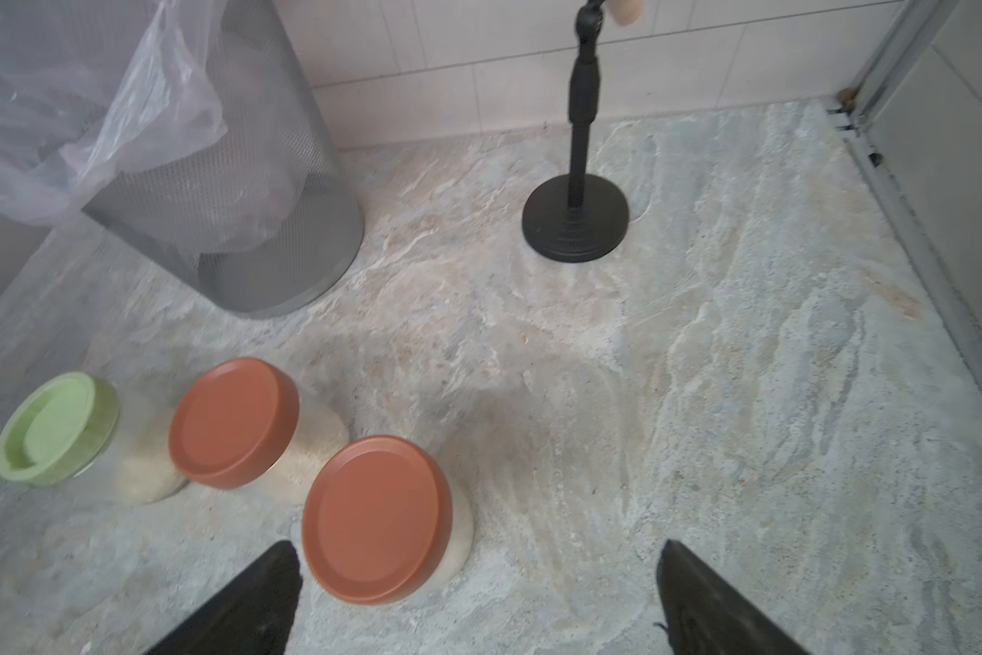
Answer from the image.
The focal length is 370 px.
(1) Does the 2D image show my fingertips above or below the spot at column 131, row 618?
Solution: In the 2D image, the fingertips are above the spot at column 131, row 618.
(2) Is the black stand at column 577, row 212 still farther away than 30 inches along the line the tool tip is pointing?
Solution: Nope.
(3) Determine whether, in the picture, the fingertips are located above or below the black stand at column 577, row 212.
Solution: In the picture, the fingertips are below the black stand at column 577, row 212.
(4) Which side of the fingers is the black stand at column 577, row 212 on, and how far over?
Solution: About 10.9 centimetres right.
